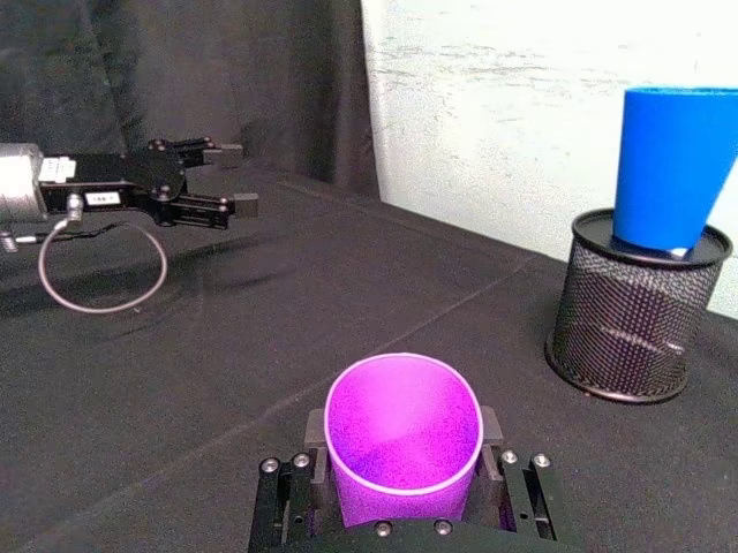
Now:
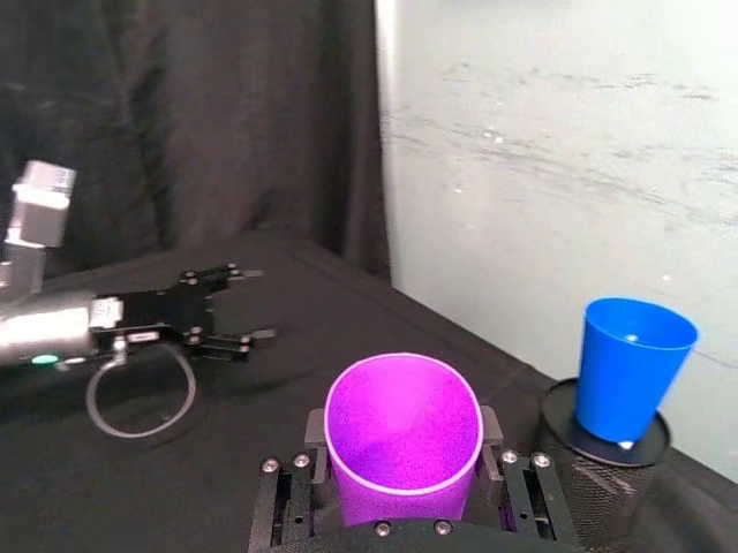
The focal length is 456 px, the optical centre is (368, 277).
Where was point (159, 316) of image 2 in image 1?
[122, 175]
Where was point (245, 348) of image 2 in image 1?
[223, 208]
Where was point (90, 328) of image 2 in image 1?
[38, 183]
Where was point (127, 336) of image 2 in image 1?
[83, 196]
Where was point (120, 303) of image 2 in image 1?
[75, 163]
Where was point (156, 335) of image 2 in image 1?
[118, 198]
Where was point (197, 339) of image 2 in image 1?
[167, 196]
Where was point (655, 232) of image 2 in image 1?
hidden
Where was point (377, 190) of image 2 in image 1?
[364, 129]
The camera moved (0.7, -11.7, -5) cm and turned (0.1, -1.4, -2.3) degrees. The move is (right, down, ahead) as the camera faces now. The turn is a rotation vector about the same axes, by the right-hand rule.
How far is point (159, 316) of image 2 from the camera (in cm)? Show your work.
Match in image 1: (122, 175)
Lens distortion: small
With the camera's turn undone = (122, 175) rotated by (-0.1, 1.4, 2.3) degrees = (140, 168)
Shift in y = 168 - 316 = -148 px
Pixels from centre = 168 - 277 = -109 px
Depth = (focal length × move down - pixels from centre × move ahead) / shift = (456 × (-11.7) - (-109) × (-5)) / (-148) = (-5335.2 - 545) / (-148) = -5880.2 / (-148) = 39.7 cm
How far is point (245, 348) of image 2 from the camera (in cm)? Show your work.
Match in image 1: (223, 208)
Lens distortion: small
With the camera's turn undone = (223, 208) rotated by (-0.1, 1.4, 2.3) degrees = (238, 204)
Shift in y = 204 - 348 = -144 px
Pixels from centre = 204 - 277 = -73 px
Depth = (focal length × move down - pixels from centre × move ahead) / shift = (456 × (-11.7) - (-73) × (-5)) / (-144) = (-5335.2 - 365) / (-144) = -5700.2 / (-144) = 39.6 cm
